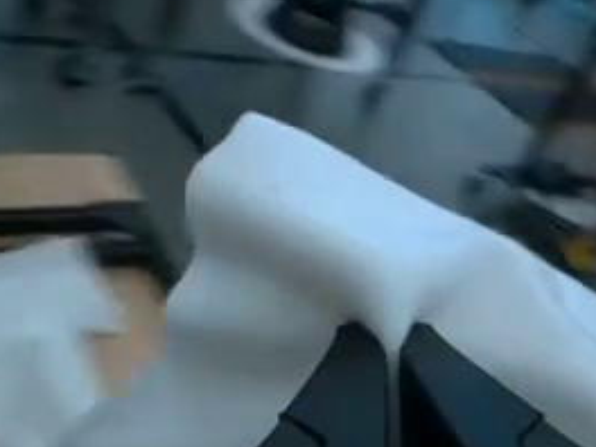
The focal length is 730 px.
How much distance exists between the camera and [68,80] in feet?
8.05

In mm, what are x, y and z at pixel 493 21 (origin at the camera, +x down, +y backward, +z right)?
(-1098, -3954, 1063)

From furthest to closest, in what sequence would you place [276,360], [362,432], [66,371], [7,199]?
[7,199] → [66,371] → [276,360] → [362,432]

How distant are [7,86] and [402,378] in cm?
243.8

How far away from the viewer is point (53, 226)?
0.70 metres

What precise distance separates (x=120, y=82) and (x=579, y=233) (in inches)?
67.05

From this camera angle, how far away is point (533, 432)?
0.07 m

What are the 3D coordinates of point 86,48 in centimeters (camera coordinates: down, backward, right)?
(-62.7, -264.2, -75.5)

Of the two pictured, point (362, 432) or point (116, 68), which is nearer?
point (362, 432)

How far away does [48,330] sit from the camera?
1.878 feet

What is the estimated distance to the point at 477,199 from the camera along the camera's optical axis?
2.80 meters

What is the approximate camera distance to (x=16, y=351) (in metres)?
0.55

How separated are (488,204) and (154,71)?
4.446 ft

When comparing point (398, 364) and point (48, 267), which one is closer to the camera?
point (398, 364)

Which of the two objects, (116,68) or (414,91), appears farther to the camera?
(414,91)

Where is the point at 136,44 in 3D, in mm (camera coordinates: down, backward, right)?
(-654, -2686, -587)

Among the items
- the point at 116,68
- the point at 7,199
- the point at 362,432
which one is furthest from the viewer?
the point at 116,68

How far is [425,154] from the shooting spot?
2975 mm

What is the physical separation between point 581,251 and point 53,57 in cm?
195.6

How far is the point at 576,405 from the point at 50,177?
714 millimetres

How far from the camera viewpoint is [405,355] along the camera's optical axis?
9.3cm

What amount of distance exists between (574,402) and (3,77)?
2478 mm

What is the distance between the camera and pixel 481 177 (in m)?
2.89
